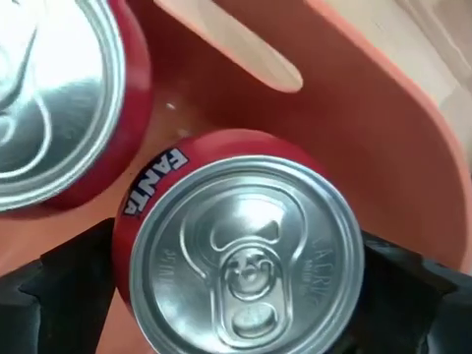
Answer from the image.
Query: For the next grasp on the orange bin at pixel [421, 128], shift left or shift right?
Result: Right, that's it.
